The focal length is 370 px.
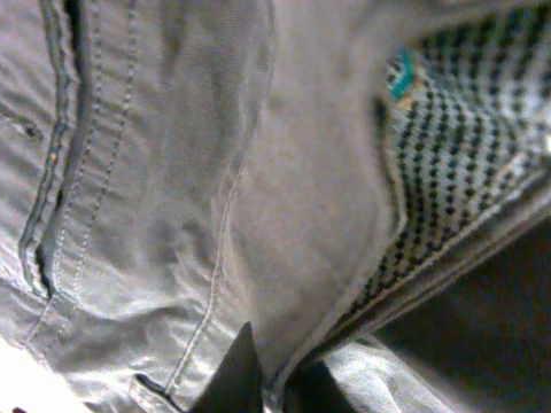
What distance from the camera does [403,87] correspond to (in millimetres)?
72

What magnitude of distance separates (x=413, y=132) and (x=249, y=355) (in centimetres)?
5.5

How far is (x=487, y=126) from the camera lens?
70 millimetres

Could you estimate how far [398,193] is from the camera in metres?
0.080

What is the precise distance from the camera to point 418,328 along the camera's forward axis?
0.314ft

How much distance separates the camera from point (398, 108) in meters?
0.074

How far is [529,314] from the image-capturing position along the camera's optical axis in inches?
3.42

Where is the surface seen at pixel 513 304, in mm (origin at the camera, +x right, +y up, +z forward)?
(56, -23, 87)

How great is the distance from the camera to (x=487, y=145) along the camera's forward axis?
71mm

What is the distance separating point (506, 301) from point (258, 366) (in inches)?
2.35

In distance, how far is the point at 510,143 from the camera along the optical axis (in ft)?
0.230

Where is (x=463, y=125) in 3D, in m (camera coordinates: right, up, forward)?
(0.036, 0.016, 0.071)

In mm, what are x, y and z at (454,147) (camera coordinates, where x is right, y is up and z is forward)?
(35, 12, 73)

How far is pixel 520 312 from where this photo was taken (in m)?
0.087
